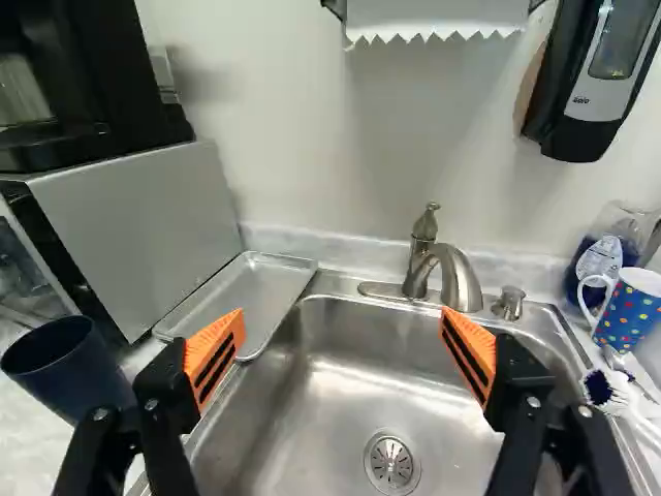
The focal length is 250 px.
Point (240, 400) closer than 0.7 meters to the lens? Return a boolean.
true

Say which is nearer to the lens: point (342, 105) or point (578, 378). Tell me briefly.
Looks like point (578, 378).

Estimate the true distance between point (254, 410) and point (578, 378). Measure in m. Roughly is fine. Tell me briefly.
I get 0.56 meters.

